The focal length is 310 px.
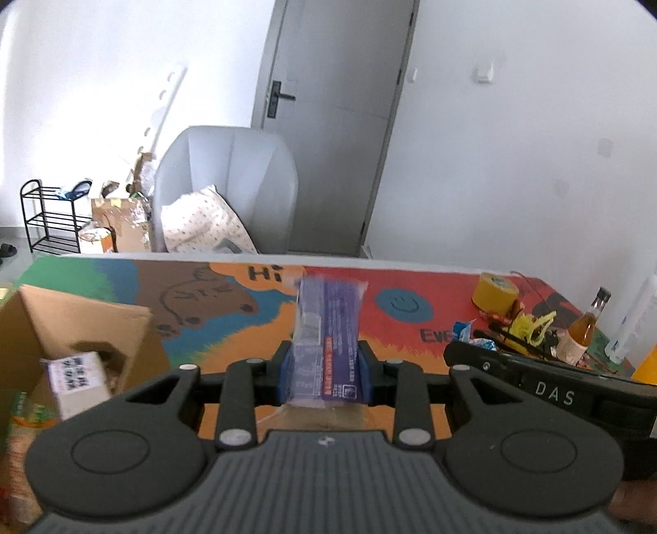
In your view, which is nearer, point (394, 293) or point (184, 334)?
point (184, 334)

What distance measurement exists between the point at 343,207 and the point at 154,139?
1295mm

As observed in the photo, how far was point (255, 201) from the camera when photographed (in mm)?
971

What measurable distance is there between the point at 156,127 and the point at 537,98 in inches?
72.50

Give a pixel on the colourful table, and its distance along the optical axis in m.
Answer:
(410, 287), 0.511 m

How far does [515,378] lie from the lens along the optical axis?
0.112 meters

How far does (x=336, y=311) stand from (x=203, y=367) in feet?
0.672

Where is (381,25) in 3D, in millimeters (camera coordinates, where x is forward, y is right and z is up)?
(1402, 348, 1546)

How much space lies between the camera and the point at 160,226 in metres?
0.832

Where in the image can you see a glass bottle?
(582, 328)

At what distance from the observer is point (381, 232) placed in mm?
1921

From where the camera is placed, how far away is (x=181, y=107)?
1463 mm

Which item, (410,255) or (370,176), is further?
(370,176)

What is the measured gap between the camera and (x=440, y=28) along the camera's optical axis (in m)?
1.163

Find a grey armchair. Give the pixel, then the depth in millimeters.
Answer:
[230,185], 958 millimeters

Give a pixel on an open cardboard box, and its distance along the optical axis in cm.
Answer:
[78, 328], 19.6 cm

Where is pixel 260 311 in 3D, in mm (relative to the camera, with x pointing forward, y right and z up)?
(387, -84, -48)

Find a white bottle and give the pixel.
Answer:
(636,321)

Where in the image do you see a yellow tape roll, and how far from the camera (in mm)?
(495, 294), 466 mm

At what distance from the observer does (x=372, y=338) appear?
1.253 feet

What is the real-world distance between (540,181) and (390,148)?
1.206 meters

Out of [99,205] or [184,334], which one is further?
[99,205]

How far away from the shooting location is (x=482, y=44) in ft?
2.956
